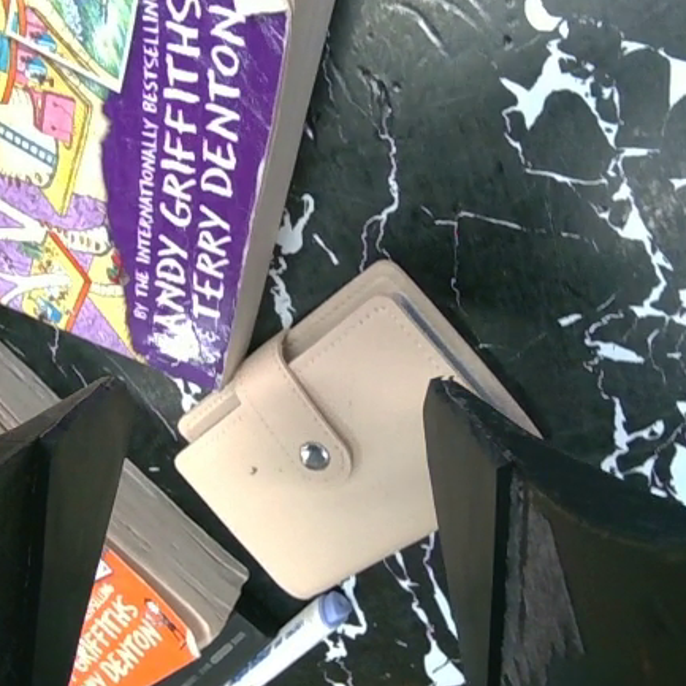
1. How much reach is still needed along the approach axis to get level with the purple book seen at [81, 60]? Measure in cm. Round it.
about 9 cm
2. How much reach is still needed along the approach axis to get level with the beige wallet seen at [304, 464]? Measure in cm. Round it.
about 2 cm
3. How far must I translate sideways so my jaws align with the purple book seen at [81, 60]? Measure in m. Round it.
left 0.05 m
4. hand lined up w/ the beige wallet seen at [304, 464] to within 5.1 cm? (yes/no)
no
